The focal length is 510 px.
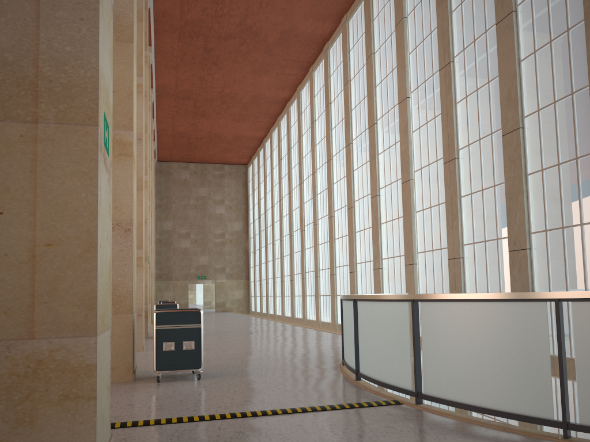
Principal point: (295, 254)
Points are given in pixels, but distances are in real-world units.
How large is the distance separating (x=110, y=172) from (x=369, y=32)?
874 inches

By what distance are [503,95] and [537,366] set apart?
11372 mm

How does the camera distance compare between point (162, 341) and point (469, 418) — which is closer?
point (469, 418)

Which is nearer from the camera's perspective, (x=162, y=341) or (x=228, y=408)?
(x=228, y=408)

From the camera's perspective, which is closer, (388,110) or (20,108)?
(20,108)

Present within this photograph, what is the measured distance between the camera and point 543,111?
13964 millimetres

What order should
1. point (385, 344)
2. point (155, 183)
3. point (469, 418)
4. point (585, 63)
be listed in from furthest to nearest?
point (155, 183) → point (585, 63) → point (385, 344) → point (469, 418)

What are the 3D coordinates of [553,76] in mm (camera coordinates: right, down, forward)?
(6879, -4721, 13542)

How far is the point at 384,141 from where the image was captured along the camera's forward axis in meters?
23.9

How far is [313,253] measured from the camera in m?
34.9

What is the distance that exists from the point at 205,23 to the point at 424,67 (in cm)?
1473

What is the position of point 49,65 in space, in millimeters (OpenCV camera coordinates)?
(-2400, -1843, 4981)

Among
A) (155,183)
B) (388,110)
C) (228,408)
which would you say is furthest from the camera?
(155,183)

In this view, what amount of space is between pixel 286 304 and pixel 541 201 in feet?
98.9

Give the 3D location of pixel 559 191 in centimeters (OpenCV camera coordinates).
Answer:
(695, -164, 1339)

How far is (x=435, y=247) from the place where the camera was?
19.5m

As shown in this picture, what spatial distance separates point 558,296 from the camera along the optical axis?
242 inches

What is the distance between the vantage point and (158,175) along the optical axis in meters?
58.1

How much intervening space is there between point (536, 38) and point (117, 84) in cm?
1128

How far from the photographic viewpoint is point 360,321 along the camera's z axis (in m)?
10.2

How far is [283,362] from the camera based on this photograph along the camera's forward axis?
536 inches

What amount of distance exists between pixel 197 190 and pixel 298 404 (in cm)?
5284

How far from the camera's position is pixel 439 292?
62.8 ft
